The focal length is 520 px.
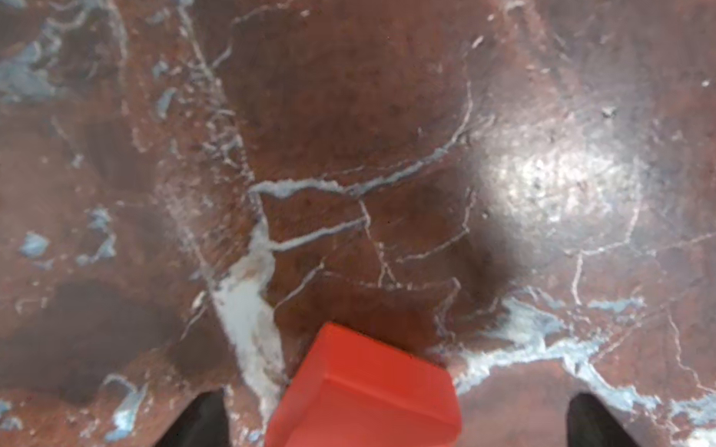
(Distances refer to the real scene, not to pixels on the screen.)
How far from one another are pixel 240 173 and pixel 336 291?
0.030m

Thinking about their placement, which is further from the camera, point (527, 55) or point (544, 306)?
point (544, 306)

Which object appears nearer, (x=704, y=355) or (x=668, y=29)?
(x=668, y=29)

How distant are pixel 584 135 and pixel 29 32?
98mm

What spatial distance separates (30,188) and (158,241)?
2.3 centimetres

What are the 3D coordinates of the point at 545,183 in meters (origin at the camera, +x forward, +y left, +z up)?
(0.100, -0.037, 0.008)

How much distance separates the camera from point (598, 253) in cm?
10.8

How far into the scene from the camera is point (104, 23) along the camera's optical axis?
3.33 inches

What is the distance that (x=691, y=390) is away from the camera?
127 millimetres

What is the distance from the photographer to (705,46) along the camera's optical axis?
0.088 m

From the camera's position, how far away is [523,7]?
3.32 inches

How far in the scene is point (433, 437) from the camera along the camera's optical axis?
107mm

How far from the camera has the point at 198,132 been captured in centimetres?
9.3

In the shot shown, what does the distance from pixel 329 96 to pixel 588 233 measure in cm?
6.0

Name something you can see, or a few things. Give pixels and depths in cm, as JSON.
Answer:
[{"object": "red block", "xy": [359, 431], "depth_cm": 10.6}]

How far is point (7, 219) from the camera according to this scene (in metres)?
0.100

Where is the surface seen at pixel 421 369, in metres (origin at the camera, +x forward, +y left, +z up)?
(0.114, -0.014, -0.028)

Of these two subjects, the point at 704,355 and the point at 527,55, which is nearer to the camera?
the point at 527,55
